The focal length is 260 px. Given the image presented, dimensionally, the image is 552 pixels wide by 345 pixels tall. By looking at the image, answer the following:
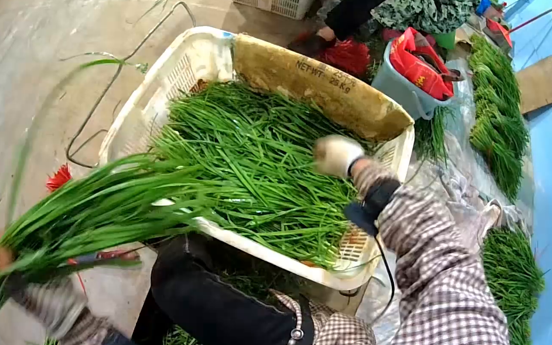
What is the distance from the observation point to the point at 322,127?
774mm

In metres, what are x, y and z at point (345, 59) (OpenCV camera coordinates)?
(0.299, -0.499, 1.040)

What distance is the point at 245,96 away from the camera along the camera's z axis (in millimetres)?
792

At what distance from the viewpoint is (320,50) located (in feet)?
3.47

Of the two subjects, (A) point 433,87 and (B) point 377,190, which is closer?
(B) point 377,190

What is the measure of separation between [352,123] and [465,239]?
79.0 cm

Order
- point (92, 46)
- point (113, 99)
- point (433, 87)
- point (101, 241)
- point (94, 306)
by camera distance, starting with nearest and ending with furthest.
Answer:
point (101, 241) < point (94, 306) < point (433, 87) < point (113, 99) < point (92, 46)

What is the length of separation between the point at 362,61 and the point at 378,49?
0.633ft

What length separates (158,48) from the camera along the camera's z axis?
1077 mm

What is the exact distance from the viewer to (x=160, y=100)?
664mm

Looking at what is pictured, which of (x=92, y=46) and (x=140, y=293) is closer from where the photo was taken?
(x=140, y=293)

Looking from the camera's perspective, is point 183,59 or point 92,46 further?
point 92,46

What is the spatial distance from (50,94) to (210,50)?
0.97 metres

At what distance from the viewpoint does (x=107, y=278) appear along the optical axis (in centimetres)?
49.1

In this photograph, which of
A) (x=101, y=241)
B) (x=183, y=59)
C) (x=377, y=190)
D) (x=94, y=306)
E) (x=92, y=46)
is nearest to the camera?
(x=101, y=241)

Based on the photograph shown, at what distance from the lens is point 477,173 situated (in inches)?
40.30

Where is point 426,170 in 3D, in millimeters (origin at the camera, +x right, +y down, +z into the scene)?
(645, -22, 995)

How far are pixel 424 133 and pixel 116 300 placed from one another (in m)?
1.25

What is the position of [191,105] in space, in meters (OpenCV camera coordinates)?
(-0.247, -0.202, 0.730)

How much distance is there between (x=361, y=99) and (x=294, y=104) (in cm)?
21.7

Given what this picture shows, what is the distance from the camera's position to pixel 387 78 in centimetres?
83.2

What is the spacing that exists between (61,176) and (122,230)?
0.46 metres

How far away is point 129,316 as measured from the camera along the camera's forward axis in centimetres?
47.4
